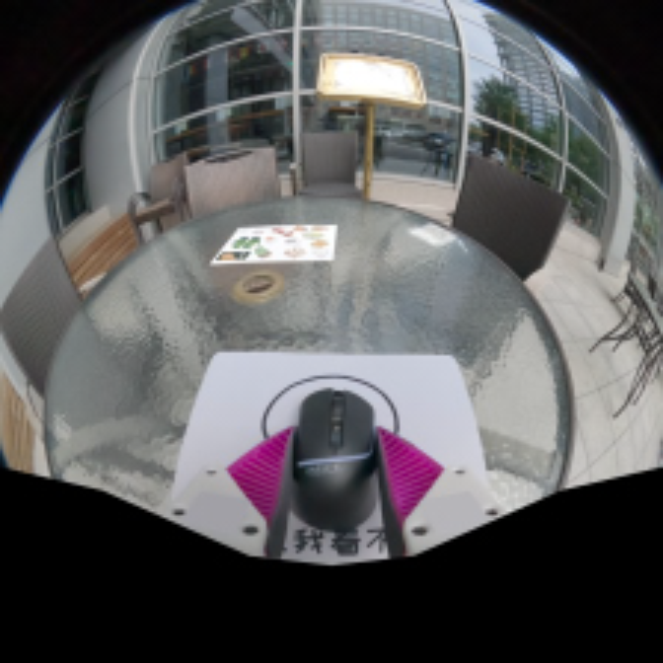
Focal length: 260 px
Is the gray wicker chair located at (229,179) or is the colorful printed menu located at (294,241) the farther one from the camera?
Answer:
The gray wicker chair
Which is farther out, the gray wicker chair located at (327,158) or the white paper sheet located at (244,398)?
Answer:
The gray wicker chair
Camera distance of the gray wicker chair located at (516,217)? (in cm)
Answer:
77.0 centimeters
